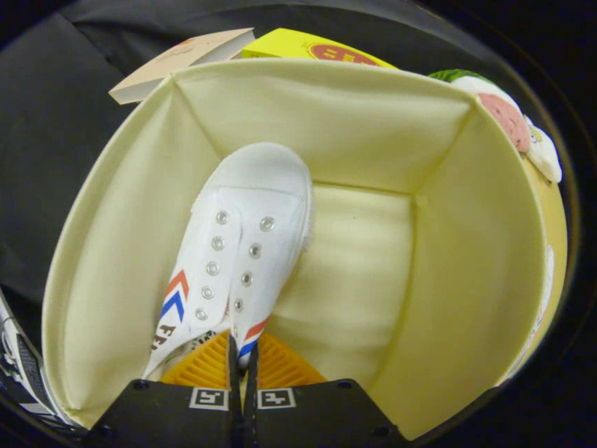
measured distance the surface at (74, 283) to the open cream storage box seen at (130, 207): 55 mm
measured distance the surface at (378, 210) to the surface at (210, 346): 199 mm
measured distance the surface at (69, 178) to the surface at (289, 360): 589 mm
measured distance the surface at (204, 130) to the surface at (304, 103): 81 mm
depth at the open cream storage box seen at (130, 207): 91 mm
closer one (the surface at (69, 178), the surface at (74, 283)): the surface at (74, 283)
